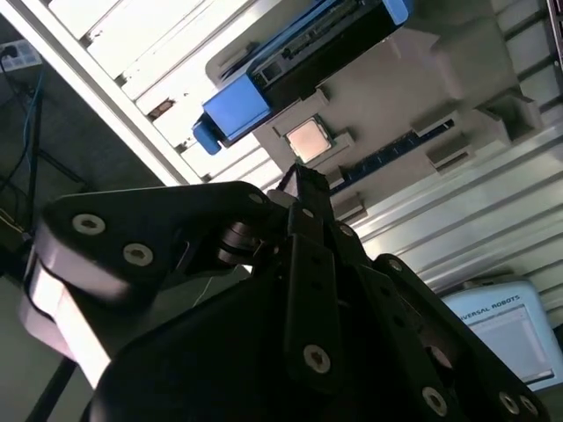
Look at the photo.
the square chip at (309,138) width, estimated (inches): 1.3
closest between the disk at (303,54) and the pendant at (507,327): disk
